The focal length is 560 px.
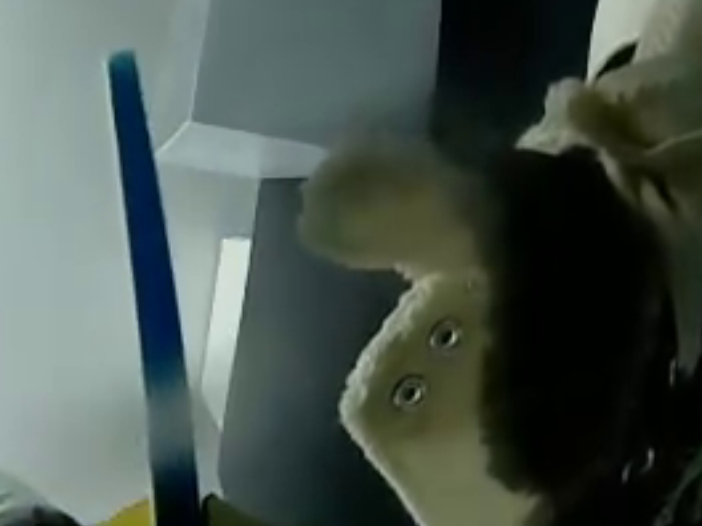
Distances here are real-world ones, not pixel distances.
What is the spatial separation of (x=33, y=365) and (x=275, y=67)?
1.331m

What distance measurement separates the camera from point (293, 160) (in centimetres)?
40.5

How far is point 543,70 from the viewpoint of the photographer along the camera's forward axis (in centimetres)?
24.2

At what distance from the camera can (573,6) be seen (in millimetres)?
221

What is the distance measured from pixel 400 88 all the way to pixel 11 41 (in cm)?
134.7

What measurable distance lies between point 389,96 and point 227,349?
1.191 metres

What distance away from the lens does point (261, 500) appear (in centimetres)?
51.1

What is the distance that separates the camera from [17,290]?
4.130ft

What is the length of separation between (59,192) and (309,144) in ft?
4.002

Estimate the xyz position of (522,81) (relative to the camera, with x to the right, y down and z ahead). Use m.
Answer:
(0.088, -0.087, 0.255)

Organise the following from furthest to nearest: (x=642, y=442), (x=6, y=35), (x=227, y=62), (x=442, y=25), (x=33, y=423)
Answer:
(x=33, y=423), (x=6, y=35), (x=442, y=25), (x=227, y=62), (x=642, y=442)

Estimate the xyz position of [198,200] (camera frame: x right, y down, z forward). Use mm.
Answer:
(-401, -169, 1444)

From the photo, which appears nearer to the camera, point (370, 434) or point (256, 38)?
point (370, 434)

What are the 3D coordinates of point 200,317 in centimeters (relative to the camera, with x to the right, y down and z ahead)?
(-40.9, 14.9, 148.6)

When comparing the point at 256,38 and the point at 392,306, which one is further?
the point at 392,306

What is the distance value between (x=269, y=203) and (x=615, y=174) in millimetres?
542

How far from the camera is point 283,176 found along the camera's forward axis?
23.10 inches

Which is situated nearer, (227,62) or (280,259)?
(227,62)

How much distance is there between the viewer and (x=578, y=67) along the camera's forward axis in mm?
221

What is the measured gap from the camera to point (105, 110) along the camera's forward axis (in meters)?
1.322

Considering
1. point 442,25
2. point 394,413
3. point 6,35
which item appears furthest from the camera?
point 6,35

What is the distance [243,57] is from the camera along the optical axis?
0.279 meters

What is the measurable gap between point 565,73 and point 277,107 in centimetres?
15.0
